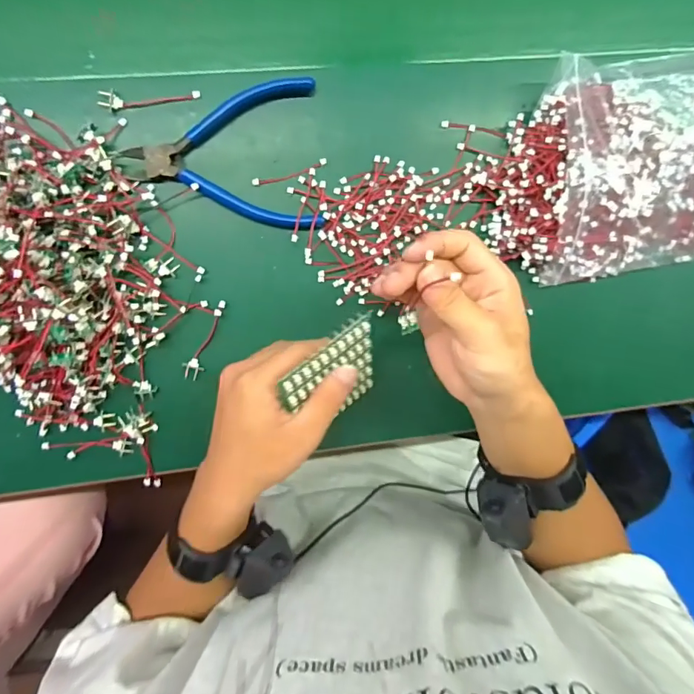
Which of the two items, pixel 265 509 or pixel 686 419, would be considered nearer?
pixel 265 509

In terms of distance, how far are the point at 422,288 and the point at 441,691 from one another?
0.22 meters

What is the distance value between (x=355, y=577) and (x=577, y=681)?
150mm

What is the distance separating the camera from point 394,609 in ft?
0.95

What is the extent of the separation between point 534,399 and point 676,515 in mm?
882

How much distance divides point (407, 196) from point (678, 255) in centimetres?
24.2

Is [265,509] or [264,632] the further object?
[265,509]

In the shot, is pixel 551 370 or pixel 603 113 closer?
pixel 603 113

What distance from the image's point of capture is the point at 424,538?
0.37m

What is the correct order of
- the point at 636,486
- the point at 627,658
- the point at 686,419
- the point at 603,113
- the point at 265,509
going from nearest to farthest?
the point at 627,658 → the point at 603,113 → the point at 265,509 → the point at 636,486 → the point at 686,419

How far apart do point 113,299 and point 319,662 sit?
0.890ft

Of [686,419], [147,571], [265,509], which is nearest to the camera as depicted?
[147,571]

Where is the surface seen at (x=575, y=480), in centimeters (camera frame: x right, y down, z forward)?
(16.9, 9.9, 33.1)

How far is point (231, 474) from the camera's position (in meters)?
0.30

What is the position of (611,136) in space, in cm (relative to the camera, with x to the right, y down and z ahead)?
(19.5, -15.5, 33.1)

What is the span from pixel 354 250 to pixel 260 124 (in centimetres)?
11.5

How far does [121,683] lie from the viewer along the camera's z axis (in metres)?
0.28

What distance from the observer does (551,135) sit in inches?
13.50

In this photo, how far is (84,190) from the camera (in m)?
0.32

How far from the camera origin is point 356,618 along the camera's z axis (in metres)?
0.29

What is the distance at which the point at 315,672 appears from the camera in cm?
25.4

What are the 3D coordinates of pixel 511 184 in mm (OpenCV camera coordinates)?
(127, -125, 345)

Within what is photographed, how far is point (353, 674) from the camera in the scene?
9.90 inches
